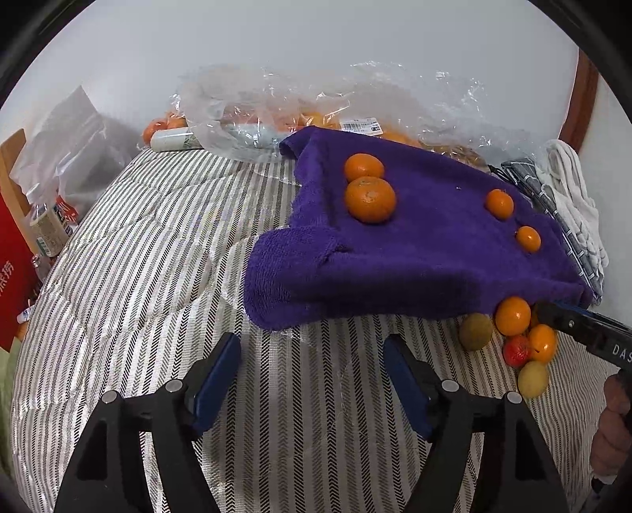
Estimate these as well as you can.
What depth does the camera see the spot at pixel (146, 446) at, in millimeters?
73 millimeters
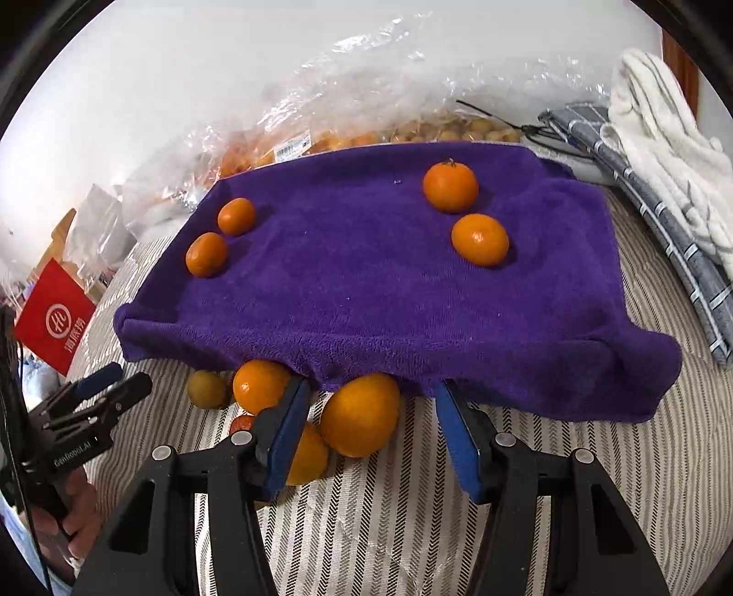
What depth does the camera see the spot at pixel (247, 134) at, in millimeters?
314 millimeters
